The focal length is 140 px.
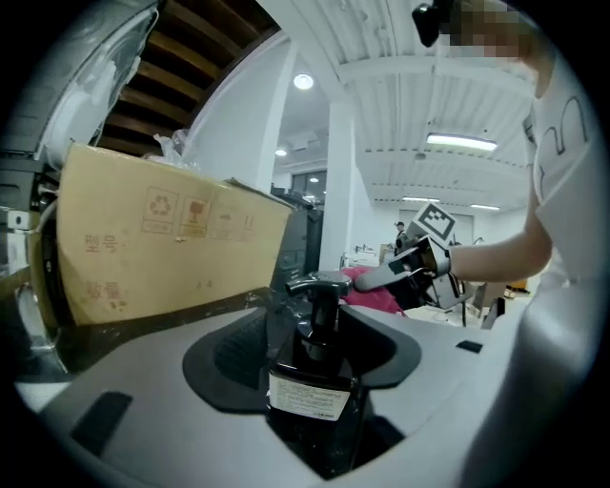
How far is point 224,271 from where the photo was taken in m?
0.30

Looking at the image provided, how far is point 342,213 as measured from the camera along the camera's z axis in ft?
4.21

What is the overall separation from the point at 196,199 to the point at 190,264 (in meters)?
0.12

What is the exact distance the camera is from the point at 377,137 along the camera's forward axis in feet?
7.13

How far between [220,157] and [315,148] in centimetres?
310.7

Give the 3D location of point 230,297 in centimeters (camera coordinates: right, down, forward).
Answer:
(-18.0, 14.5, 32.0)

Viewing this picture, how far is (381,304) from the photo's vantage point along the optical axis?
0.19 metres

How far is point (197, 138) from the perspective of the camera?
3.830 ft

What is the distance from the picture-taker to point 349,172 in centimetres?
125.5

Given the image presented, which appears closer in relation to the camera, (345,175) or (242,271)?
(242,271)

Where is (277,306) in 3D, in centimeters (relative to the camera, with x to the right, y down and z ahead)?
(-5.8, 15.7, 31.5)

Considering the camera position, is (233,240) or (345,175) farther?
(345,175)

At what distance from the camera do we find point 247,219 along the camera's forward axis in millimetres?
320

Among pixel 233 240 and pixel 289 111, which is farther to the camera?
pixel 289 111

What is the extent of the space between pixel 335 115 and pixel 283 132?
195.4 centimetres

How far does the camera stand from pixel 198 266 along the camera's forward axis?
0.24 meters

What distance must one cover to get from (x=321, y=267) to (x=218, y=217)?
120.2 cm
